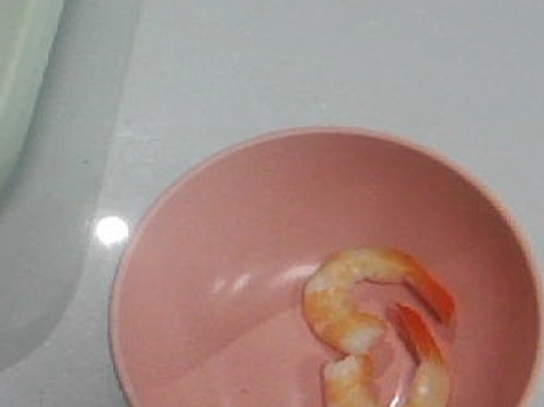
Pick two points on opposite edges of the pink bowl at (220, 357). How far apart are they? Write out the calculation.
Physical size ≈ 13.3 cm
Opposite edges: (112, 323), (543, 323)
Size in the image = 543 − 112 = 431 px
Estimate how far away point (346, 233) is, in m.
0.338
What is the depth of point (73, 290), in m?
0.357
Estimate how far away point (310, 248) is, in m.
0.341
